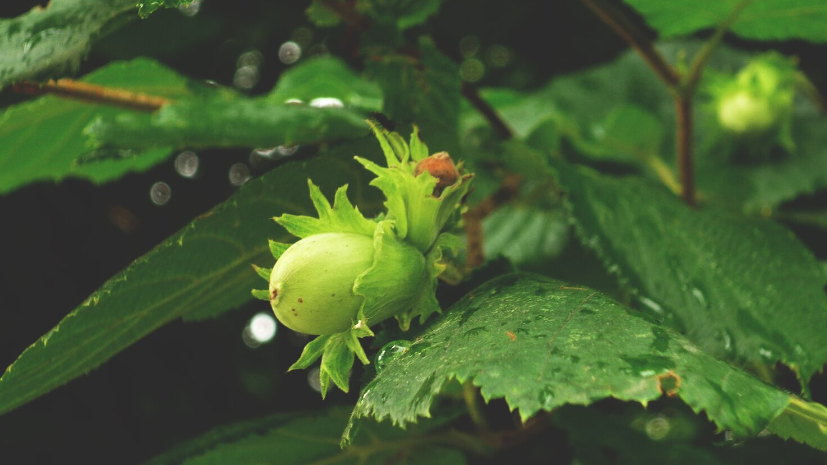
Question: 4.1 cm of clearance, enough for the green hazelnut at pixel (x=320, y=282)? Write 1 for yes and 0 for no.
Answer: 1

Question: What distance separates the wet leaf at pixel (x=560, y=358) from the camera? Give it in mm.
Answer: 148

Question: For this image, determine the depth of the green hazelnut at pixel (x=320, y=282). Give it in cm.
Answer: 16.2

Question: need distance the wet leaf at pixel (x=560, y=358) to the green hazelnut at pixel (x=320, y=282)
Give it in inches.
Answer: 1.5

